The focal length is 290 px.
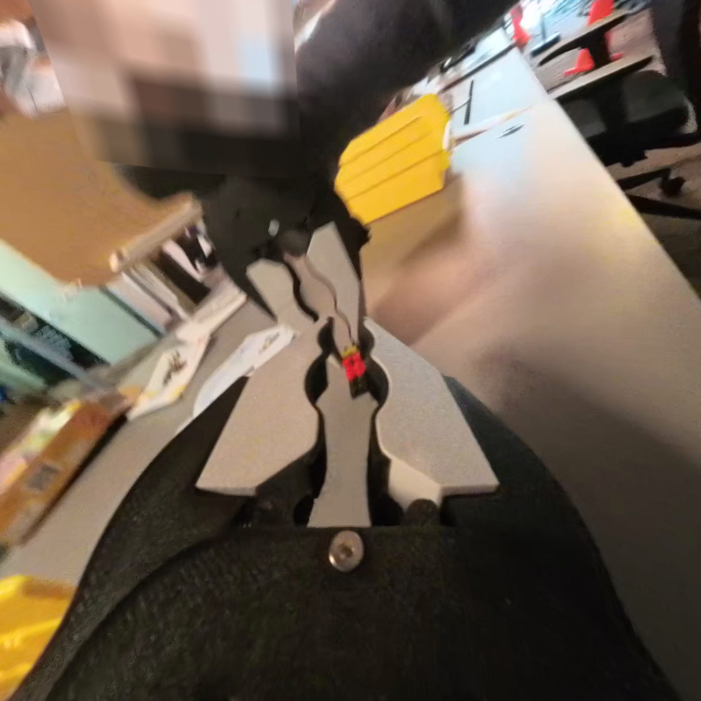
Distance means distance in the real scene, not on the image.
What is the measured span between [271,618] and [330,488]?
14.7cm

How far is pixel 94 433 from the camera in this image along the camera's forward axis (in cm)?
38.8

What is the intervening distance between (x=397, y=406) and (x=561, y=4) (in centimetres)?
683.6

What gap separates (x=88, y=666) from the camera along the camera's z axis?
1.55 inches

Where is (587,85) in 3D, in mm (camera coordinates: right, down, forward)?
(575, -643, 714)

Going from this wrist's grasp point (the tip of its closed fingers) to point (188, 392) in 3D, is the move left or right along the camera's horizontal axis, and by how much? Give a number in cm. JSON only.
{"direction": "left", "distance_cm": 21.2}

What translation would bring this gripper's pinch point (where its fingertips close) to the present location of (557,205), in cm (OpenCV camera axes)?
(19.2, -11.9, 12.0)

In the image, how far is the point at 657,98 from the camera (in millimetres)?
835

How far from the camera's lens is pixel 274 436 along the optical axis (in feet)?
0.247

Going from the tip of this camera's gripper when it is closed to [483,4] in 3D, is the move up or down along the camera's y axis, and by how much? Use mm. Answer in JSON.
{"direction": "up", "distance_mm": 211}

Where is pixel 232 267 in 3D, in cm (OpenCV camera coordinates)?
(-7.9, -5.6, 19.7)

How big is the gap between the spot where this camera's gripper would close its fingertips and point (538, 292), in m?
0.149

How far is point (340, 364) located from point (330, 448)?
0.215 ft

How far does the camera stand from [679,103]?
0.767 meters

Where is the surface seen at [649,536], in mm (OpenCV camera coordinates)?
(107, 67, 105)

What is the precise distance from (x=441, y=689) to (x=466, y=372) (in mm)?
171

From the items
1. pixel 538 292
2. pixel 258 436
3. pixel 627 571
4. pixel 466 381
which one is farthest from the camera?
pixel 538 292

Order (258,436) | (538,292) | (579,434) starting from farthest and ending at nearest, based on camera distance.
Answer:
(538,292) → (579,434) → (258,436)

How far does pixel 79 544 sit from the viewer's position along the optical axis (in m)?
0.265

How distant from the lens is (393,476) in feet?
0.231

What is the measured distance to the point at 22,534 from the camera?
317mm

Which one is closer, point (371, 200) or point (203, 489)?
point (203, 489)

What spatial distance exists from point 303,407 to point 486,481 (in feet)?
0.161

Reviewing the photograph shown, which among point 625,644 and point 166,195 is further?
point 166,195

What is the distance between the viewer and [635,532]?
108mm

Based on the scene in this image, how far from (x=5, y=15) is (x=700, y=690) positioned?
5.754m
